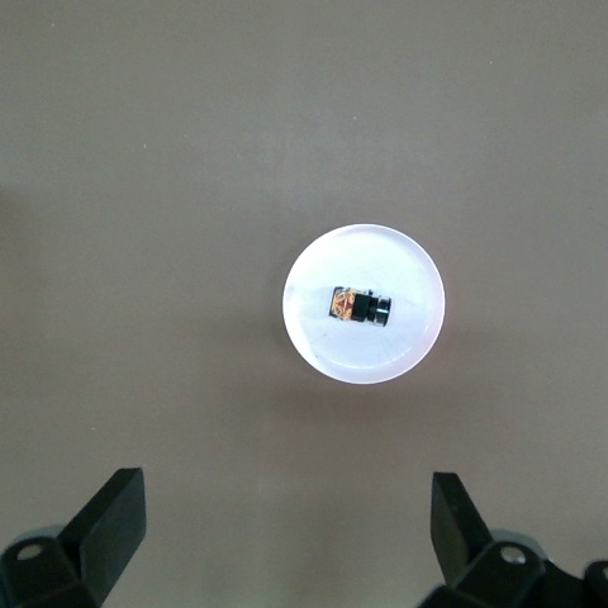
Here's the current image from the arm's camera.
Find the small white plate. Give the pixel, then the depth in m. (x=360, y=362), 0.58 m
